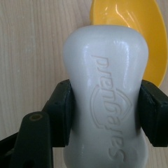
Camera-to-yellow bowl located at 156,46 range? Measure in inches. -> 6.4
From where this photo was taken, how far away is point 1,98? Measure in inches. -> 7.1
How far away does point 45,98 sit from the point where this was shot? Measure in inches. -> 7.4
